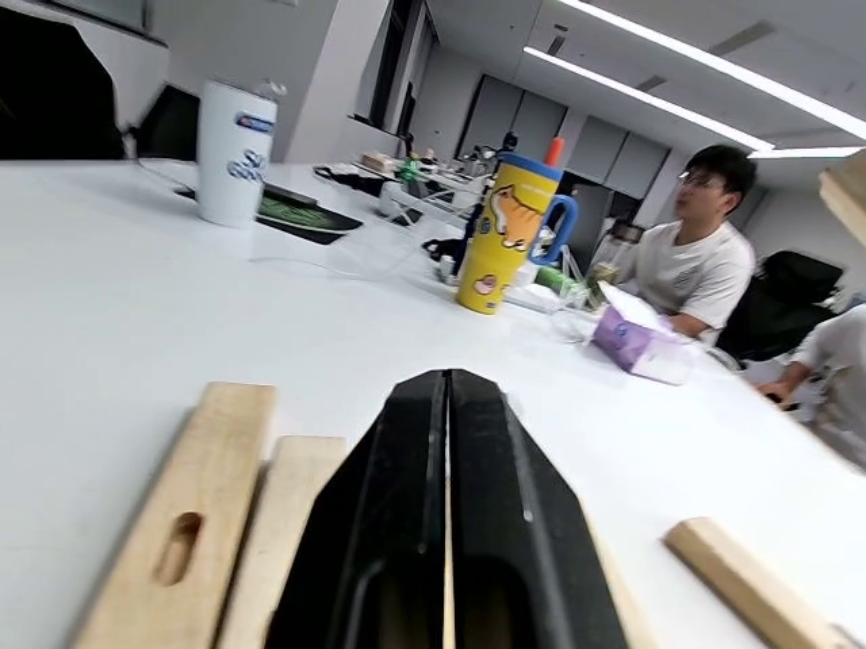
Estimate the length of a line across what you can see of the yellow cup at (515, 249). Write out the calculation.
True size ≈ 20.8 cm
Edges: (492, 314), (547, 165)
Size in pixels = √((547 - 492)² + (314 - 165)²) = 159 px
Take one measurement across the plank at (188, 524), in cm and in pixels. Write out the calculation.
True size ≈ 4.0 cm
Edges: (145, 503), (236, 548)
Size in pixels = √((236 - 145)² + (548 - 503)²) = 102 px
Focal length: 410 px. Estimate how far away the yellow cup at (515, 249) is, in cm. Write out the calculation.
Depth = focal length · true size / size in pixels = 410 · 20.8 / 159 = 53.6 cm
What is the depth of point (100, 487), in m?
0.176
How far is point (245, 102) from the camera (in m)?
0.487
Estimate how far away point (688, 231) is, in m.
1.425
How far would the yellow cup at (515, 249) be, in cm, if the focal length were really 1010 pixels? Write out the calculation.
Depth = focal length · true size / size in pixels = 1010 · 20.8 / 159 = 132.1 cm
